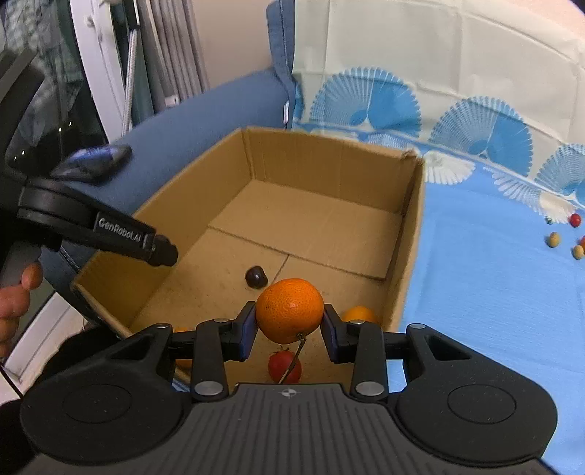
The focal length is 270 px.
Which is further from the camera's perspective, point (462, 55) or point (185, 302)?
point (462, 55)

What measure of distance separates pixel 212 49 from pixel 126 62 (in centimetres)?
33.9

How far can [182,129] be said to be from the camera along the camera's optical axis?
0.400 meters

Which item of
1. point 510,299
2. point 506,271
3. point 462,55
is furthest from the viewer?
point 462,55

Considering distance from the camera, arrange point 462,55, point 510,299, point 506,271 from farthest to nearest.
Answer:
point 462,55 > point 506,271 > point 510,299

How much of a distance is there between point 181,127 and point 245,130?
11.3cm

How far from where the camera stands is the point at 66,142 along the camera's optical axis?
42.90 inches

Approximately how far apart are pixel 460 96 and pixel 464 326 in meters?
0.483

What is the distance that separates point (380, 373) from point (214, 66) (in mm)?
1139

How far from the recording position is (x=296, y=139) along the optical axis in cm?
38.2

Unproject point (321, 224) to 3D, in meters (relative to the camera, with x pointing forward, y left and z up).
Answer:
(0.385, -0.044, 0.029)

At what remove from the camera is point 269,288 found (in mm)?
134

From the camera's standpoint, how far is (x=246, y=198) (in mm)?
437

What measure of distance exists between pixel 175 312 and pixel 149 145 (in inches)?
9.85

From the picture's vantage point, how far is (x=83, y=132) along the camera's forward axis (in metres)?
1.295

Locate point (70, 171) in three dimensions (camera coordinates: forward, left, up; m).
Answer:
(0.295, 0.322, 0.109)

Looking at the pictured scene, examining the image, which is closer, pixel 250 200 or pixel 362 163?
pixel 362 163

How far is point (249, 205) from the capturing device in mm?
423

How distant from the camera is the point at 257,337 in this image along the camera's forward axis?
0.277 m

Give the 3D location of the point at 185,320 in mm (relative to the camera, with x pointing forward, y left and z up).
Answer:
(294, 121, -87)

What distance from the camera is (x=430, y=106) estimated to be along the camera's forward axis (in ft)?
1.619

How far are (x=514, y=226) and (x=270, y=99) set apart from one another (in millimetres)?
570

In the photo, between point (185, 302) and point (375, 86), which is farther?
point (375, 86)
